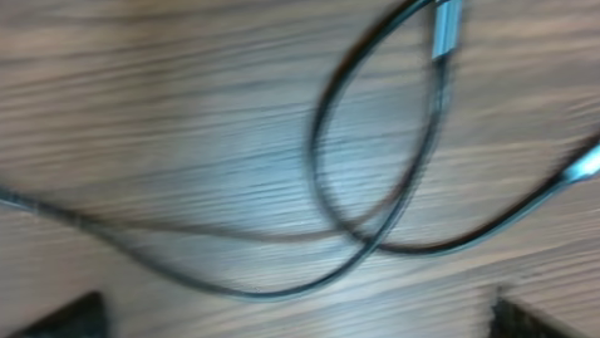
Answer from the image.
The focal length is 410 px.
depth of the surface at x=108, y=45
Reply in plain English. From where the picture was taken, the surface at x=108, y=45 is about 6.0 inches away.
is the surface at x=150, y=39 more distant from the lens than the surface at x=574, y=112 No
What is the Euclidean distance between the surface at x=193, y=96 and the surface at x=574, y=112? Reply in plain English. The actual distance between the surface at x=193, y=96 and the surface at x=574, y=112 is close to 6.5 inches.
